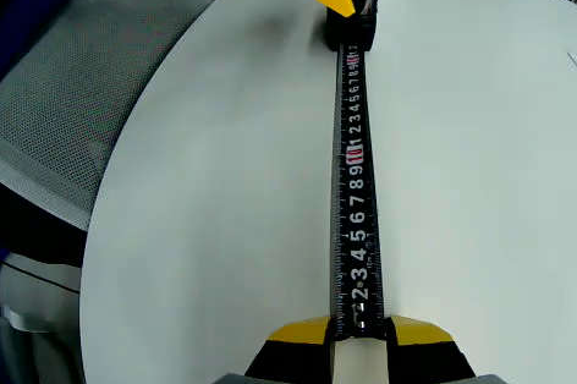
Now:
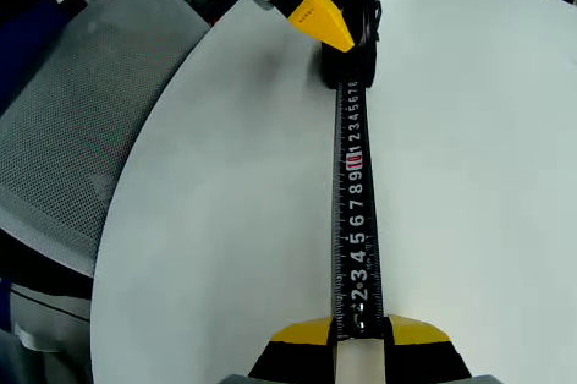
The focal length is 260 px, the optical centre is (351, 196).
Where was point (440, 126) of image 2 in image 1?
[434, 93]
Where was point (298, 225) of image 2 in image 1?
[299, 172]
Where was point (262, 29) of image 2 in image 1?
[266, 0]
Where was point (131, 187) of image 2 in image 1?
[131, 144]
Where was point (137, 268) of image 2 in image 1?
[134, 220]
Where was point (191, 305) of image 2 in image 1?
[188, 251]
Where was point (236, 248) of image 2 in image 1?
[237, 194]
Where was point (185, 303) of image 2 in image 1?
[181, 250]
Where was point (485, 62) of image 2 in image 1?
[479, 43]
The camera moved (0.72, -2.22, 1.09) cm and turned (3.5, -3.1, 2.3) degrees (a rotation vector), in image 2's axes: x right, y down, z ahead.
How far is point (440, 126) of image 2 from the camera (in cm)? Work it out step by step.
Match in image 1: (434, 93)
Lens distortion: too large to triangulate
Depth ≈ 18.4 cm
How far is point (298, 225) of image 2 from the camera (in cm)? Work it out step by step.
Match in image 1: (299, 172)
Lens distortion: small
Without the rotation = (299, 172) rotated by (-3.5, 3.1, -2.3) degrees = (313, 190)
Parallax in y = 190 - 225 = -35 px
Pixels from centre = 190 - 196 = -6 px
Depth = (focal length · move down - pixels from centre · move ahead) / parallax = (260 · (-2.22) - (-6) · 1.09) / (-35) = (-577.2 - (-6.54)) / (-35) = -570.66 / (-35) = 16.3 cm
